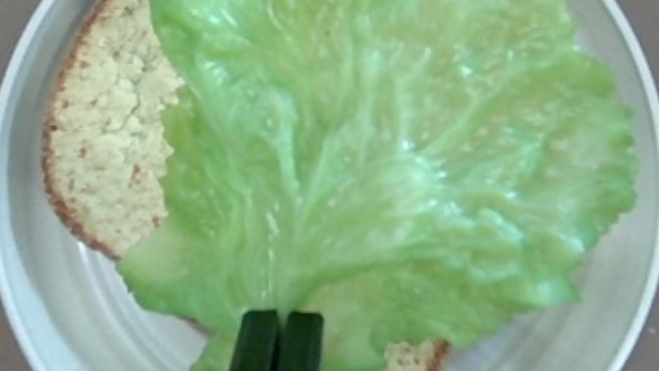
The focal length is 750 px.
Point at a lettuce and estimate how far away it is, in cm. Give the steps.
Pixel: (401, 163)
Edge pixels: (167, 137), (633, 154)
Size in the image = √((633 − 167)² + (154 − 137)²) = 466 px
True size ≈ 10.1 cm
Depth = focal length × true size / size in the image = 750 × 10.1 / 466 = 16.3 cm
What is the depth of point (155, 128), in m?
0.22
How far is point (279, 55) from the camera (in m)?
0.15
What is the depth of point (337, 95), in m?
0.15
